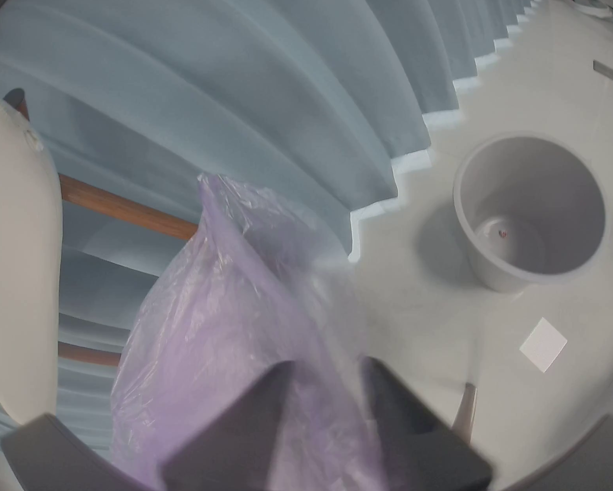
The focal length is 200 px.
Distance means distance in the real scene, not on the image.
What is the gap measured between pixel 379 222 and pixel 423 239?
0.469ft

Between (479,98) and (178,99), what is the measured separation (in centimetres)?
82.9

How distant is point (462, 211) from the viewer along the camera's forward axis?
222mm

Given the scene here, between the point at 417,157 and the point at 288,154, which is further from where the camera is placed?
the point at 417,157

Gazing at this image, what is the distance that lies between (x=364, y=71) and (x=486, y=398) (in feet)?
2.349

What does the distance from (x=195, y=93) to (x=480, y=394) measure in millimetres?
755

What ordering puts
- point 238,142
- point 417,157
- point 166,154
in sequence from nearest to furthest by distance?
1. point 166,154
2. point 238,142
3. point 417,157

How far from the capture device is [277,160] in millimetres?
392

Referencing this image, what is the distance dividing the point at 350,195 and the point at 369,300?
293 mm

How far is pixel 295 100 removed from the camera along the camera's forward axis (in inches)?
11.80

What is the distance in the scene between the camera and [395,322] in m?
0.450

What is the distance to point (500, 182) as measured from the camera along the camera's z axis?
0.875 ft

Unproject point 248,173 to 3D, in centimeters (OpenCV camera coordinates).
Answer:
(-9.9, -12.1, 33.2)

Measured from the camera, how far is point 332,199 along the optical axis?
1.808ft

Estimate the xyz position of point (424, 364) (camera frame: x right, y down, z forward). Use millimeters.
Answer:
(262, 265, 364)

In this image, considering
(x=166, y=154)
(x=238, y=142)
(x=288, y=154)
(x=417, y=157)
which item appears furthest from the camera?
(x=417, y=157)

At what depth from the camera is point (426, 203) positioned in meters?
0.496

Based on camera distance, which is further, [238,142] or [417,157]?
[417,157]

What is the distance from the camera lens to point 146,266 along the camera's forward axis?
0.301 metres

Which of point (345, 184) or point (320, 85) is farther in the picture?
point (345, 184)

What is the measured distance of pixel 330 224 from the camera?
0.519 metres

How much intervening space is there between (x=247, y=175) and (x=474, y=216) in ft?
1.462

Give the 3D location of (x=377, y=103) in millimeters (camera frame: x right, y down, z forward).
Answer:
(160, -334, 403)
